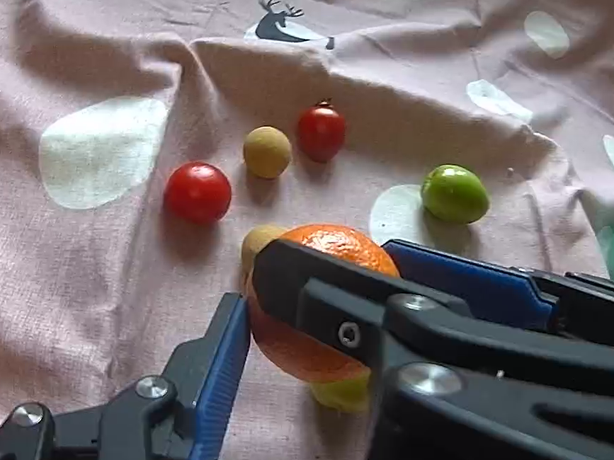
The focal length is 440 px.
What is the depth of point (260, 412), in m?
0.16
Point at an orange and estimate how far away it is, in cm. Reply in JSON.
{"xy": [287, 347], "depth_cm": 10.3}
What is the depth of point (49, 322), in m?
0.13
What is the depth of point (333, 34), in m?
0.33
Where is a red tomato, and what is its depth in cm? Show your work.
Pixel: (196, 194)
Endpoints: (188, 219), (210, 164)
Size in pixels = sqrt((210 - 188)**2 + (219 - 164)**2) = 59 px
Real size ~ 2.7 cm
Depth = focal length * real size / size in pixels = 440 * 2.7 / 59 = 20.1 cm
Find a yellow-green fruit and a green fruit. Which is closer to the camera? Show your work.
Yellow-green fruit: at (267, 150), depth ~ 22.0 cm
Green fruit: at (456, 194), depth ~ 24.3 cm
Compare the depths: 22.0 < 24.3
Closer to the camera: yellow-green fruit
